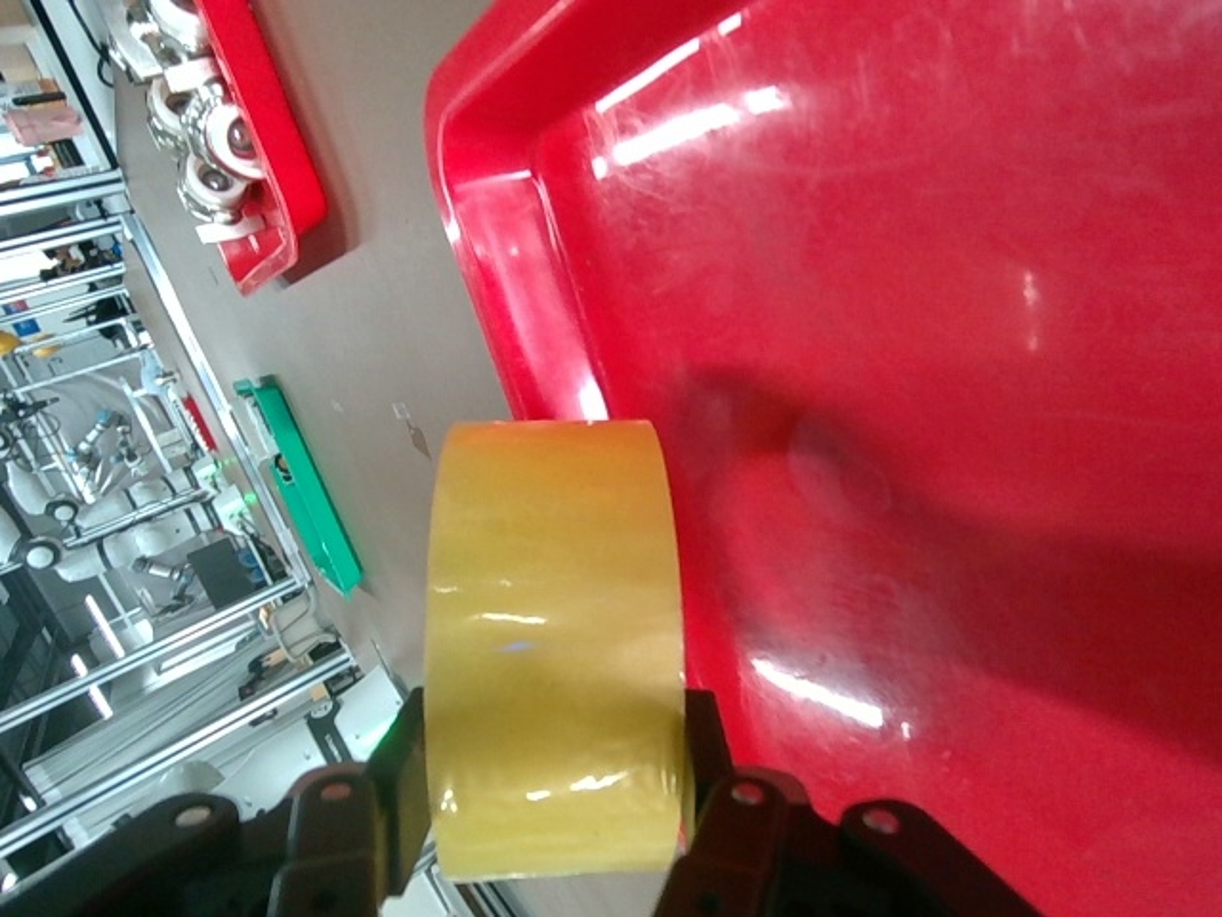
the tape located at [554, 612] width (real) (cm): 4.9
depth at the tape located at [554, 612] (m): 0.141
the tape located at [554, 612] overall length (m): 0.095
